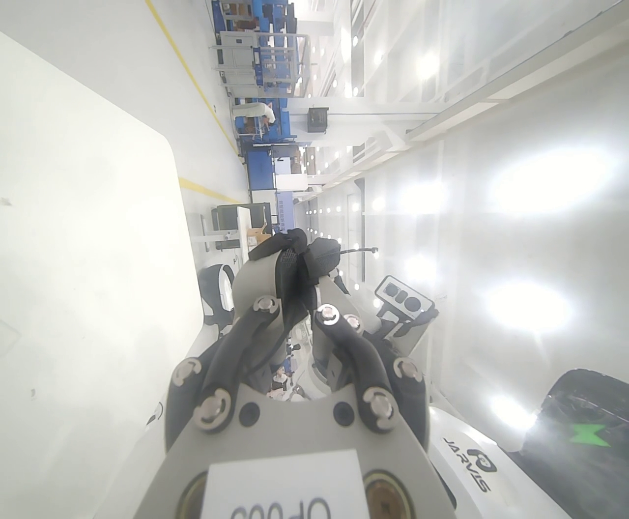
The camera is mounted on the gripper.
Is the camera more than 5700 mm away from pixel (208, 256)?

No

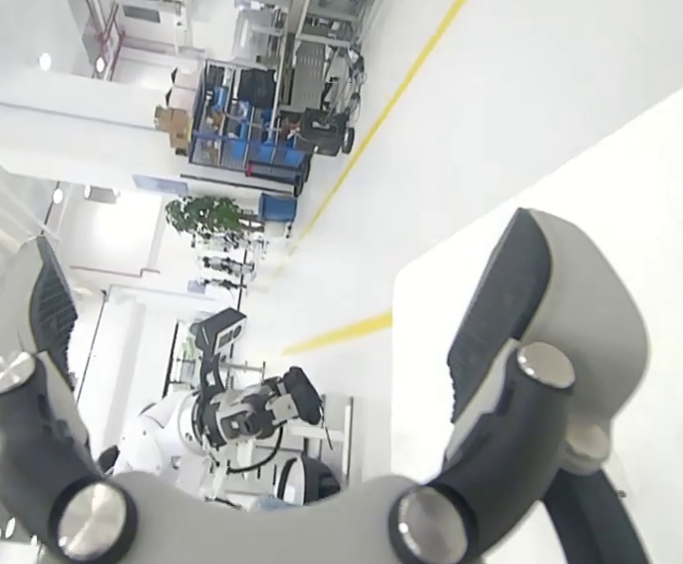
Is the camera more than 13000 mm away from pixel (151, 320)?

No

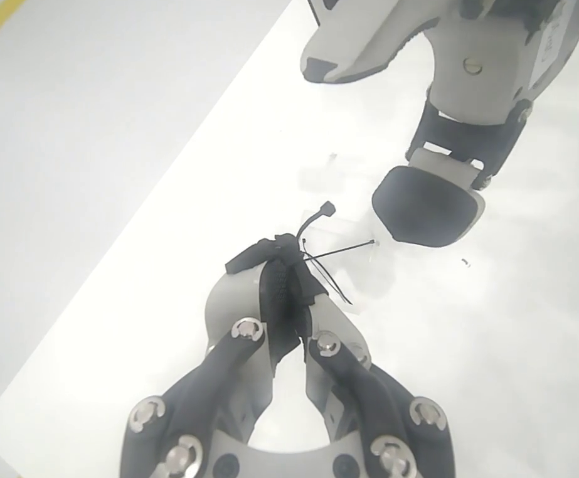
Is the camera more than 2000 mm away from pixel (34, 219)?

No

